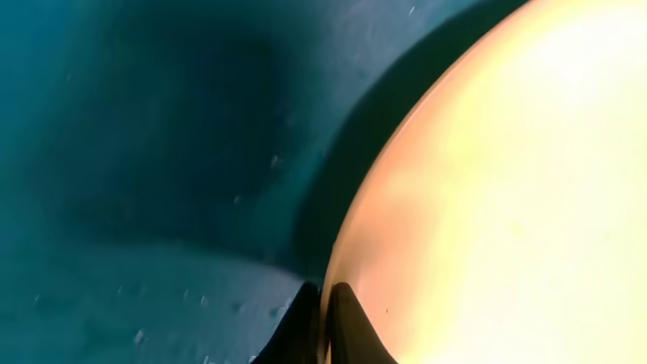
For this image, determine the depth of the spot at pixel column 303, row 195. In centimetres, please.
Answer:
About 9.3 cm.
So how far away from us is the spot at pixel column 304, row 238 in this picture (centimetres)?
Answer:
About 9.9 cm.
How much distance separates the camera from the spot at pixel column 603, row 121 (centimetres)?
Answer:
About 9.4 cm.
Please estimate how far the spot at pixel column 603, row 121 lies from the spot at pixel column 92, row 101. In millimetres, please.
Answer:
About 139 mm.
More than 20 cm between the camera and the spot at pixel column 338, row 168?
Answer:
No.
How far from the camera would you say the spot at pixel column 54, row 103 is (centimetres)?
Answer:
About 8.0 cm.
